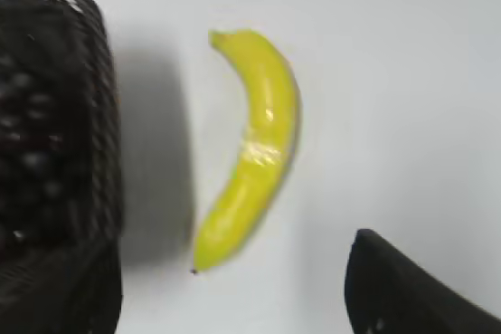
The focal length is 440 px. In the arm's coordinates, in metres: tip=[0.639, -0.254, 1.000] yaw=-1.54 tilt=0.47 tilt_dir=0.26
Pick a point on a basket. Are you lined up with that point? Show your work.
Basket: at (98, 86)
Going straight down, the gripper lands at: (261, 221)
Gap right in the picture: about -0.086 m
Gap up in the picture: about 0.080 m
Picture right, in the arm's axes = (cos(yaw), sin(yaw)) = (cos(-1.54), sin(-1.54)) = (0.031, -1.000)
Picture up, in the arm's axes = (-sin(yaw), cos(yaw)) = (1.000, 0.031)
Move = gap right * picture right + gap up * picture up = -0.086 * (0.031, -1.000) + 0.080 * (1.000, 0.031) = (0.077, 0.088) m
New position = tip + move = (0.639, -0.254) + (0.077, 0.088) = (0.716, -0.166) m
Distance to move = sqrt(0.077^2 + 0.088^2) = 0.117 m
Lined up (within 0.02 m)? 0.117 >= 0.02, so no
